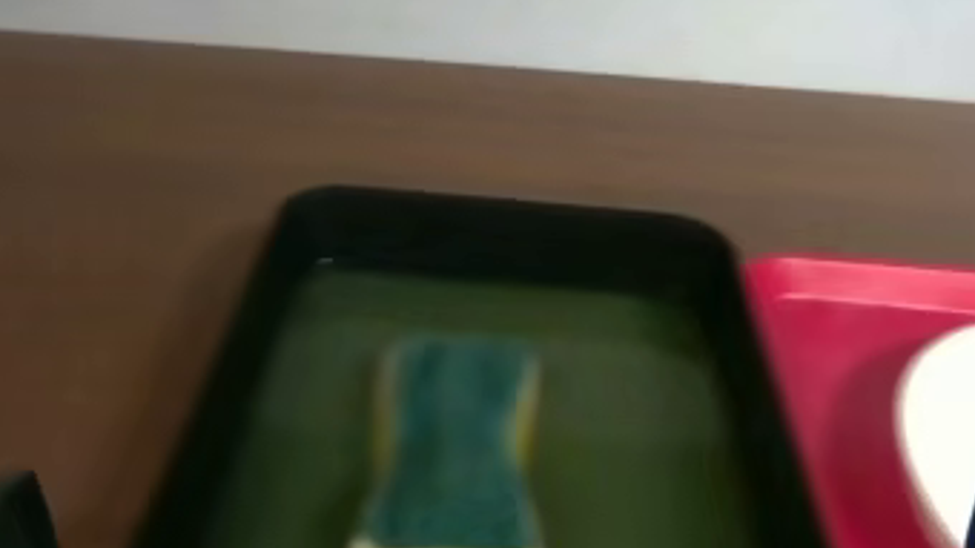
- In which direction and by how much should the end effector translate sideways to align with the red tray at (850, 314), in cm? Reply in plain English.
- The left/right gap between the gripper fingers and the red tray at (850, 314) measures 14.6 cm to the right.
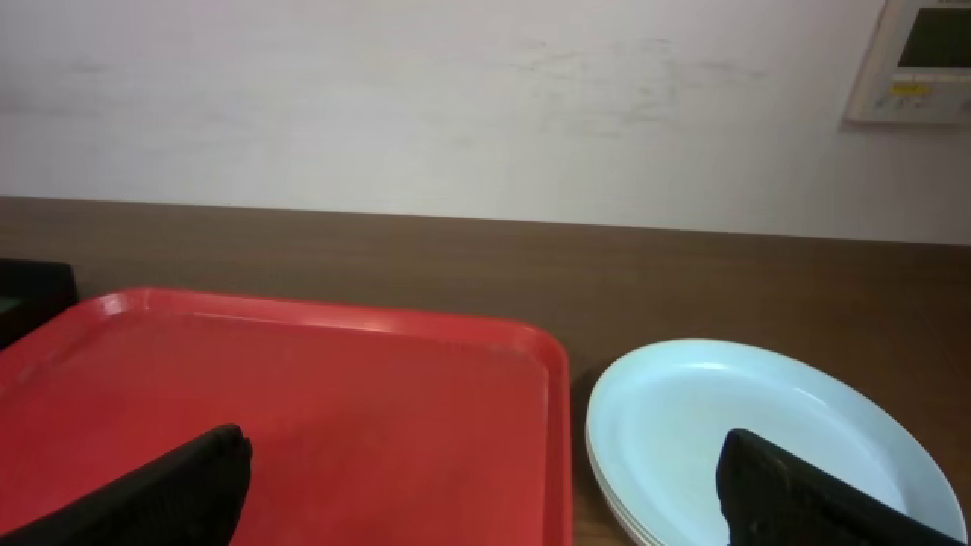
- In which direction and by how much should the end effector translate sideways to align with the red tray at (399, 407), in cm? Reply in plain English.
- The left/right gap between the gripper fingers and the red tray at (399, 407) measures 5.7 cm to the left.
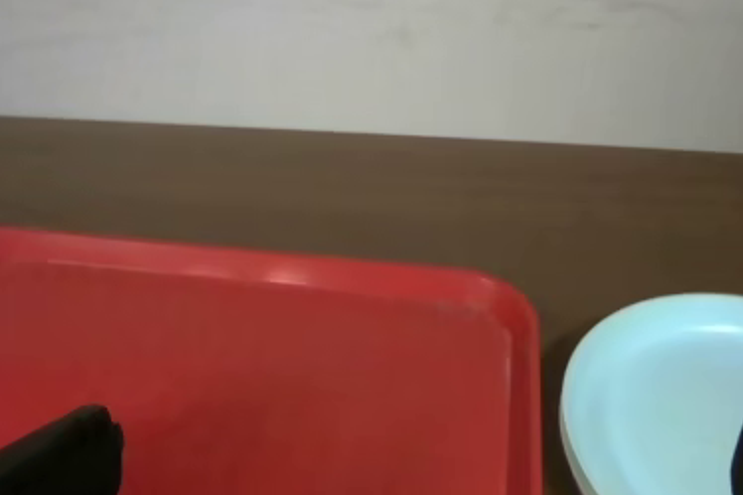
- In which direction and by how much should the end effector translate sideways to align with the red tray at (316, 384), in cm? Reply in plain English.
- The left/right gap between the gripper fingers and the red tray at (316, 384) measures 5.6 cm to the left.
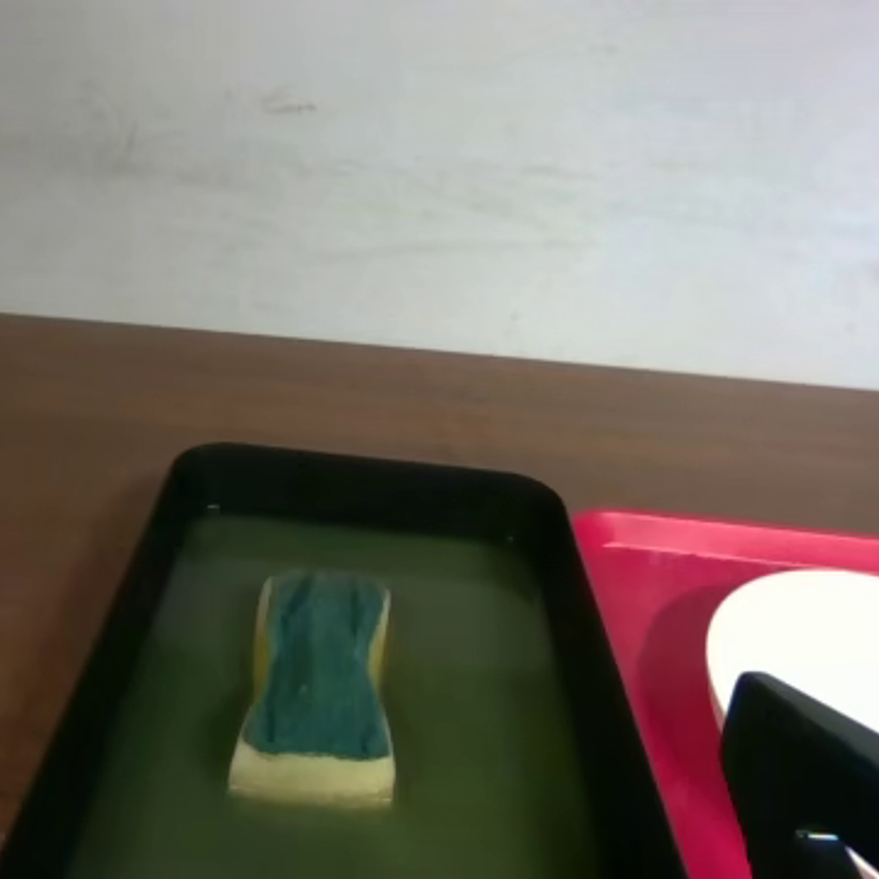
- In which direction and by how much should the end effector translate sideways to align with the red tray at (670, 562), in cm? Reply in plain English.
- The left/right gap between the gripper fingers and the red tray at (670, 562) measures 16.9 cm to the right.
